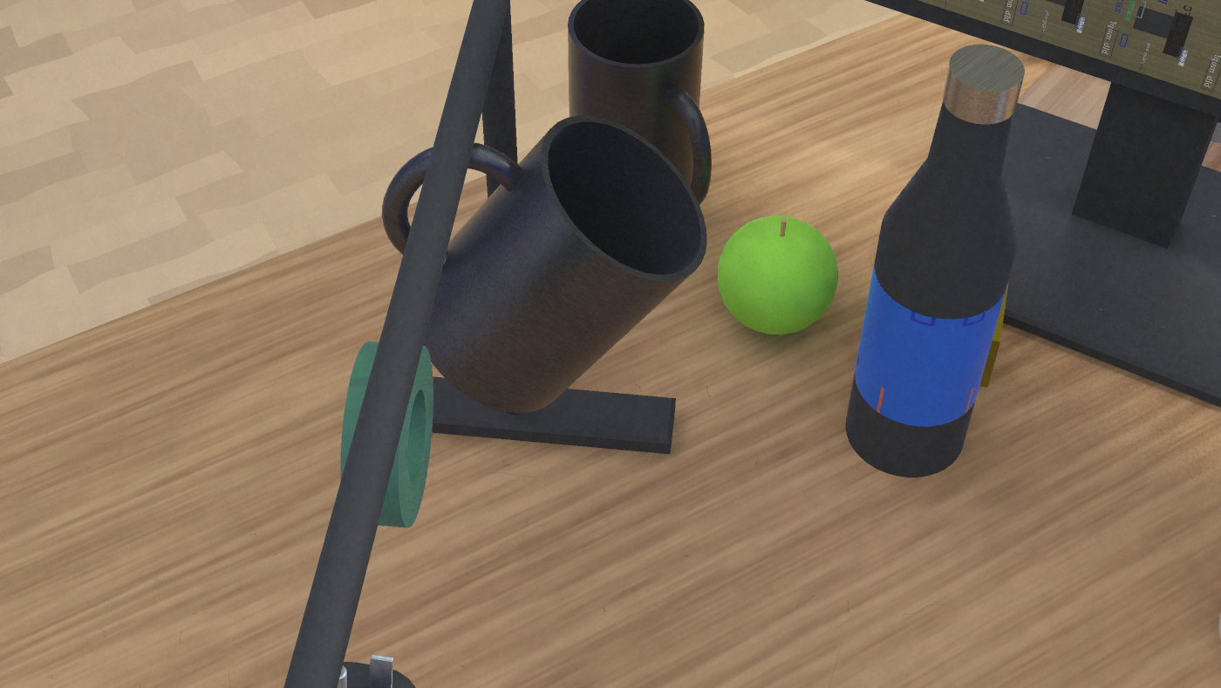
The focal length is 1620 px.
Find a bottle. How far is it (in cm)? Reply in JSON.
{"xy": [939, 278], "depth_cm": 70.0}
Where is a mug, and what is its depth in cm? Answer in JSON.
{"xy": [644, 87], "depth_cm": 84.7}
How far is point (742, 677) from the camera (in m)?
0.727
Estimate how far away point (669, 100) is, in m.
0.852
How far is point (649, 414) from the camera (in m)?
0.813
